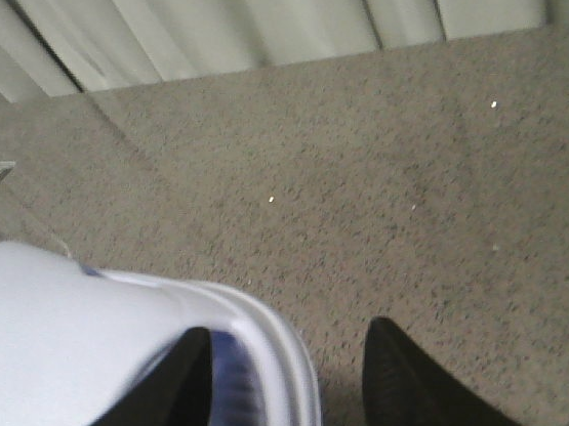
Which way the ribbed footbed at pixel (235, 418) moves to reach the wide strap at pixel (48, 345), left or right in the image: left.
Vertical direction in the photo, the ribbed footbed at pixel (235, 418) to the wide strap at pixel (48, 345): up.
